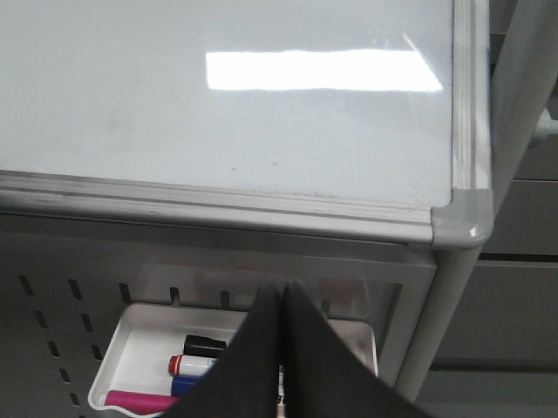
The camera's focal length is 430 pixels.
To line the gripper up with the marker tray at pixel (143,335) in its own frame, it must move 150 millimetres down.
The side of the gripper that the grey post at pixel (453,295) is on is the right.
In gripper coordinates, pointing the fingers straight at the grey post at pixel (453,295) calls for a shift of 120 millimetres right and 95 millimetres down.
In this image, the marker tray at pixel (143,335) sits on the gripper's left.
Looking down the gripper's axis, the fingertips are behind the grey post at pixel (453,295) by 154 millimetres.
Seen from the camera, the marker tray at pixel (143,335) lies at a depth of 342 millimetres.
